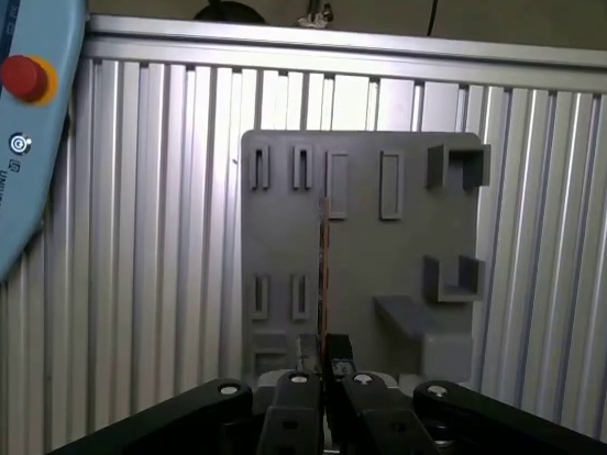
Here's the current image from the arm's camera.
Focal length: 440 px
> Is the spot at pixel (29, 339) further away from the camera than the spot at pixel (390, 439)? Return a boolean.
true
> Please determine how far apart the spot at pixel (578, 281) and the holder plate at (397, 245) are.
6.8 inches
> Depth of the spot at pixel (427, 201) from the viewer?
15.0 inches
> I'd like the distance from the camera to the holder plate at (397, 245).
15.1 inches
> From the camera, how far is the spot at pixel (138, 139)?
14.6 inches
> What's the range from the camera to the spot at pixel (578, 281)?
15.8 inches
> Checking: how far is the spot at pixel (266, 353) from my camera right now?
14.6 inches
